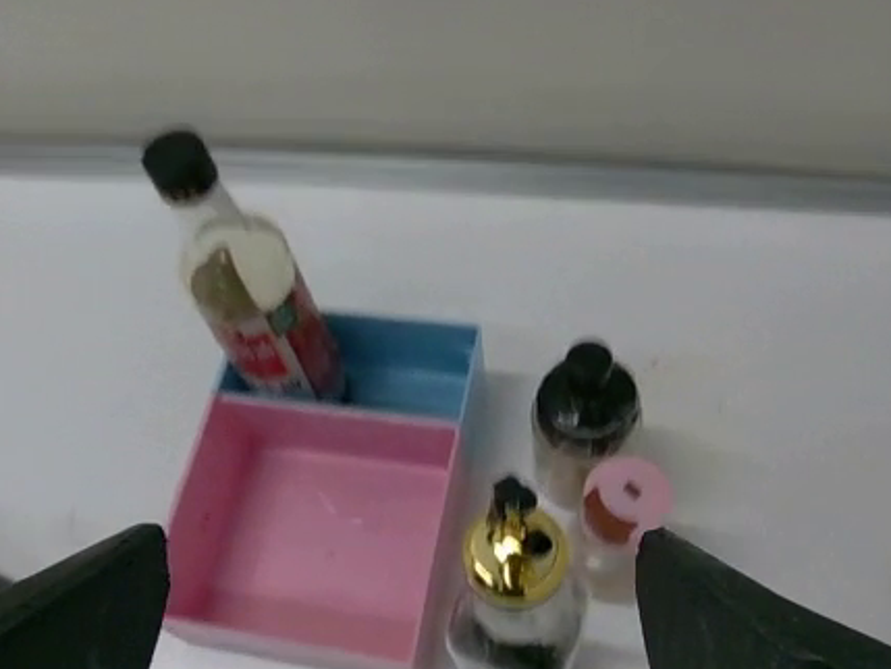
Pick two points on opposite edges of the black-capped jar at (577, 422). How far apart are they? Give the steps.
Real size ~ 5.5 cm
Edges: (538, 391), (614, 452)
Size in pixels = sqrt((614 - 538)**2 + (452 - 391)**2) = 97 px
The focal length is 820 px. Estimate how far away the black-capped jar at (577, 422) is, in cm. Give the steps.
Depth = focal length * real size / size in pixels = 820 * 5.5 / 97 = 46.5 cm
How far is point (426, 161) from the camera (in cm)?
70.3
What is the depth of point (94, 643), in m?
0.118
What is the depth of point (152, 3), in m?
0.617
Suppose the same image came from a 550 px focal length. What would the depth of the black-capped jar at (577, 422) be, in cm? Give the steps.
Depth = focal length * real size / size in pixels = 550 * 5.5 / 97 = 31.2 cm
